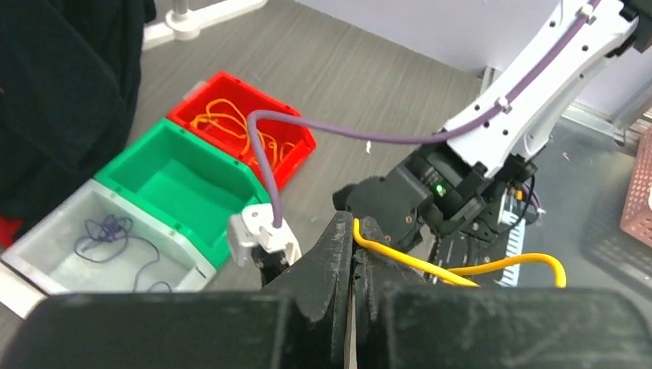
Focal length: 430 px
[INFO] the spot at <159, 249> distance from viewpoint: 570 mm
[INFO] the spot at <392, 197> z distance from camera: 334 mm
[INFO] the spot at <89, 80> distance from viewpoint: 359 mm
